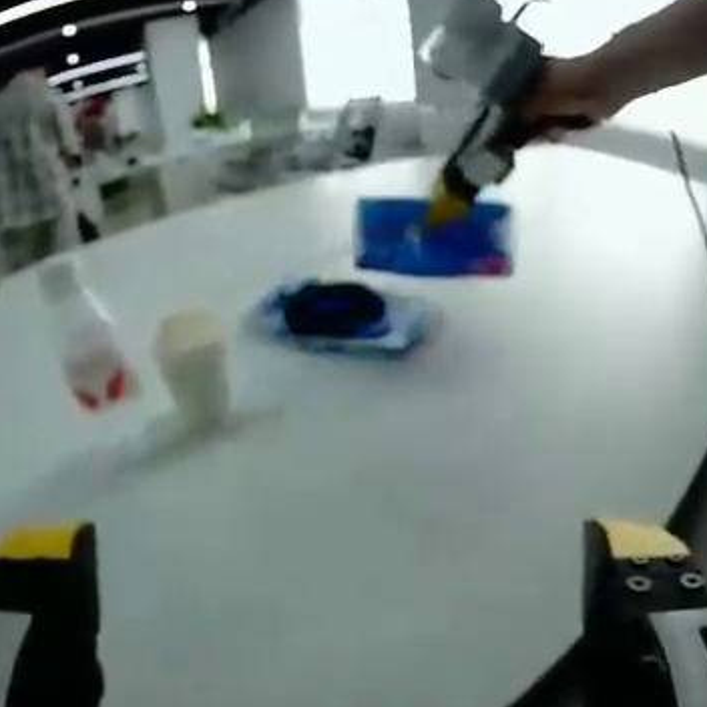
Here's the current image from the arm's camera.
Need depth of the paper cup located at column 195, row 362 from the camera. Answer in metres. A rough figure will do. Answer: Roughly 0.32 metres.
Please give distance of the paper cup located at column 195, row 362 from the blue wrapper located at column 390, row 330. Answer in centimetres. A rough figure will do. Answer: Around 21 centimetres, point to point.
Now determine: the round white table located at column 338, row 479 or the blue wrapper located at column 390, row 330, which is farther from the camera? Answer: I think the blue wrapper.
